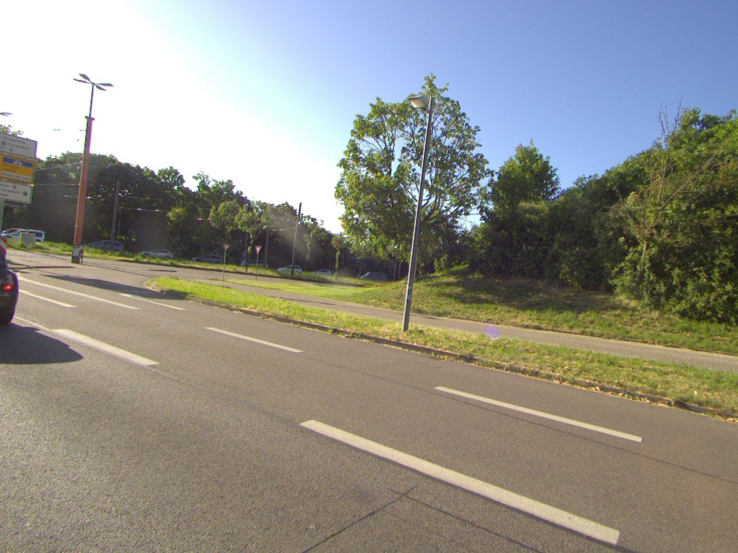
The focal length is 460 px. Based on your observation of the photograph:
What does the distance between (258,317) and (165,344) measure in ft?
19.8

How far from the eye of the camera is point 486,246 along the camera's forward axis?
78.7ft

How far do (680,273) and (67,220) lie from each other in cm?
7623

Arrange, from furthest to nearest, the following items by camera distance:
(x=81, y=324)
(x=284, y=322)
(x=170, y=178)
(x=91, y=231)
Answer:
(x=170, y=178), (x=91, y=231), (x=284, y=322), (x=81, y=324)

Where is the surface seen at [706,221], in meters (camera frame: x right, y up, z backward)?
(12.19, 1.90, -15.77)

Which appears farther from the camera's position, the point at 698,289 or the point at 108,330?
the point at 698,289

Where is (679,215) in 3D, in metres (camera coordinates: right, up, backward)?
(11.01, 2.08, -15.56)

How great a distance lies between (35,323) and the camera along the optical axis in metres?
8.72

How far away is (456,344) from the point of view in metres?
11.2

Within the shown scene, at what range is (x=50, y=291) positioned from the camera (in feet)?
48.0

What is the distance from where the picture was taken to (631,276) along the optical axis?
56.5ft

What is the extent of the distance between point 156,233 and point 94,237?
8.49 metres

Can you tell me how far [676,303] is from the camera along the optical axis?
1579cm

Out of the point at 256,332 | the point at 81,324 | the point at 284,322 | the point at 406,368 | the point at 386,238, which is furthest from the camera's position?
the point at 386,238

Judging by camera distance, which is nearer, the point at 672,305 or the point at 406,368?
the point at 406,368

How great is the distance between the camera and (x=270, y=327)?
1228 centimetres

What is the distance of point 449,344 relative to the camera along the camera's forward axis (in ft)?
36.0

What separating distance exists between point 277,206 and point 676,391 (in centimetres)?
7729

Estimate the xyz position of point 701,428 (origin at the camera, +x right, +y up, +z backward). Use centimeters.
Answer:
(491, -216, -638)

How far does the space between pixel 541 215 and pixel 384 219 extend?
857 cm

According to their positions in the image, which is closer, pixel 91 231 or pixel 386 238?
pixel 386 238

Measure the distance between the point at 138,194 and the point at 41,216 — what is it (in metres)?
12.7

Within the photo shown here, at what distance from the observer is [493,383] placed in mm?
8051
